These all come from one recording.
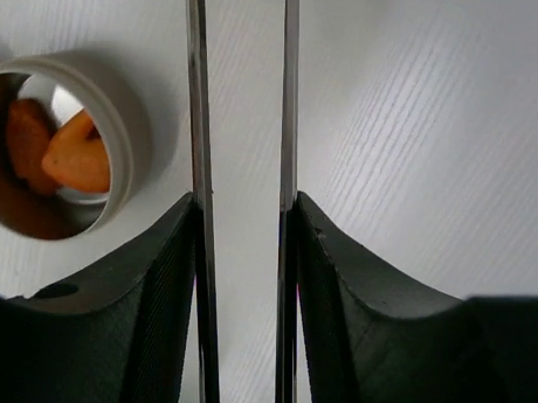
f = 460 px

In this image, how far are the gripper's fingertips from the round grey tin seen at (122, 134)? About 13.9 centimetres straight-line.
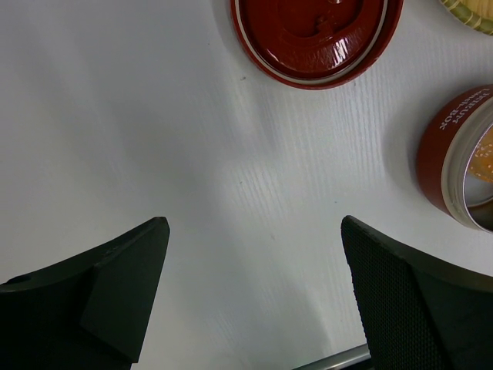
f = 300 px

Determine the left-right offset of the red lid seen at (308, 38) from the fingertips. 3.9 centimetres right, more or less.
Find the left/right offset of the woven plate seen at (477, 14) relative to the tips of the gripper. Best guess: 15.6 centimetres right.
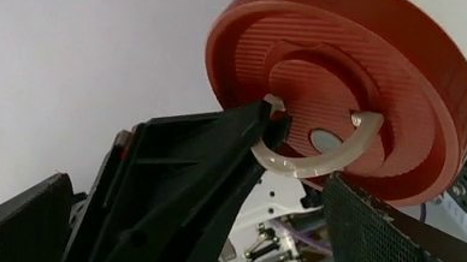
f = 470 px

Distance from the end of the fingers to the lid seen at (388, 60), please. It's 7.3 centimetres.
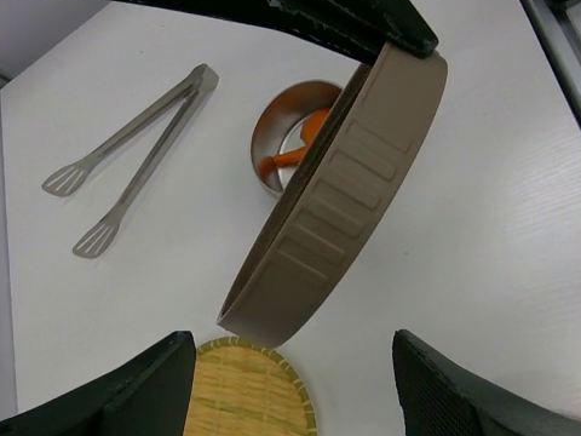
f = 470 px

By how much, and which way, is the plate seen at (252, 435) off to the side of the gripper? My estimate is 3.5 centimetres left.
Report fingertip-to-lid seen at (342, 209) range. Around 5.2 centimetres to the lid seen at (342, 209).
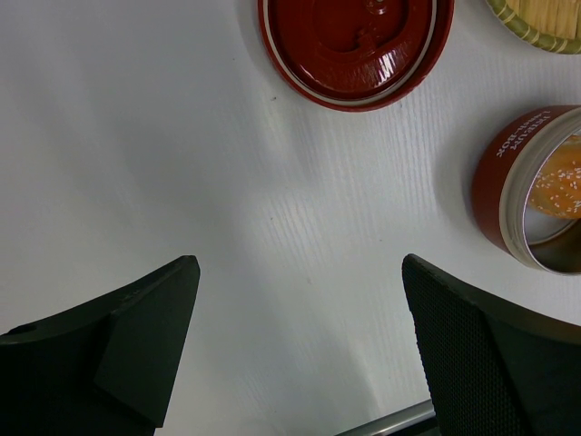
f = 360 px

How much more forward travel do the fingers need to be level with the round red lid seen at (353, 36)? 14.6 centimetres or so.
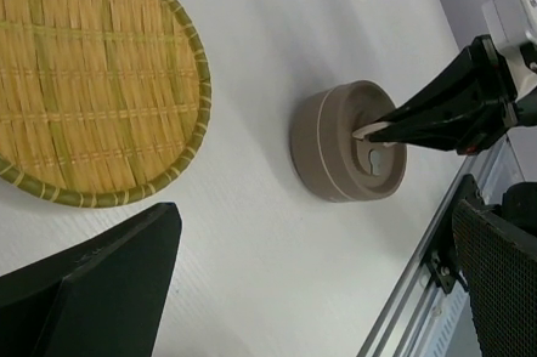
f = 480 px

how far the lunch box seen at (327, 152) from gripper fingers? Something like 28.5 centimetres.
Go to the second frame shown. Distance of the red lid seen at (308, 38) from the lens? Its depth is about 21.1 centimetres.
